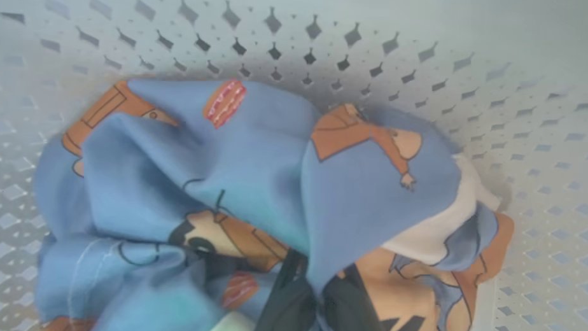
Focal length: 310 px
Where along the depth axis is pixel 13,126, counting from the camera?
The depth is 11.7 centimeters.
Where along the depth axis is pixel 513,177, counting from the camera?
The depth is 12.1 centimeters.
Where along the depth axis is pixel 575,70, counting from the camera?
The depth is 6.9 centimeters.
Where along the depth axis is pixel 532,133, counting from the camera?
The depth is 9.6 centimeters.
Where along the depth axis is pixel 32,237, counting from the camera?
The depth is 14.3 centimeters.
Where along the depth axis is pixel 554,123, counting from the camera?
The depth is 8.8 centimeters.
